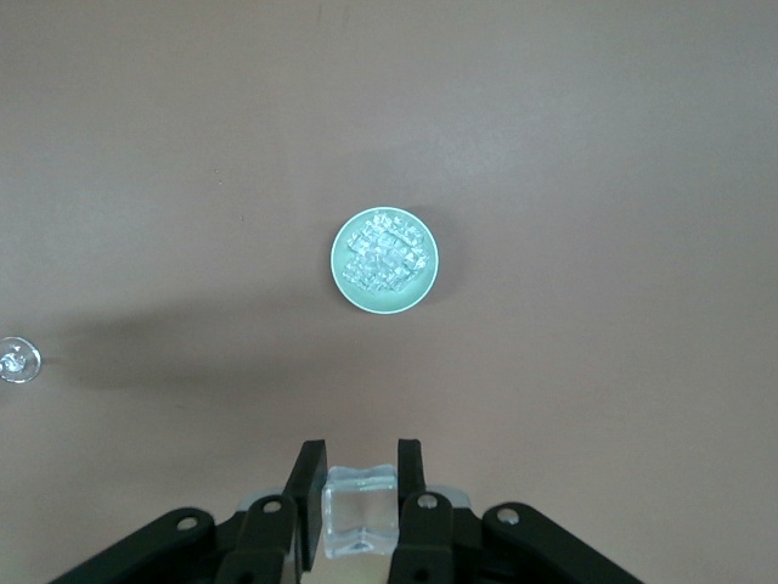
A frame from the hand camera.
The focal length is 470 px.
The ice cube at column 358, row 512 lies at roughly 16 centimeters from the camera.
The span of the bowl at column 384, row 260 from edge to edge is 14 centimeters.
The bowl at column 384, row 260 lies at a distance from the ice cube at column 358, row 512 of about 47 centimeters.
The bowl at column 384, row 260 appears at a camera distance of 61 centimeters.
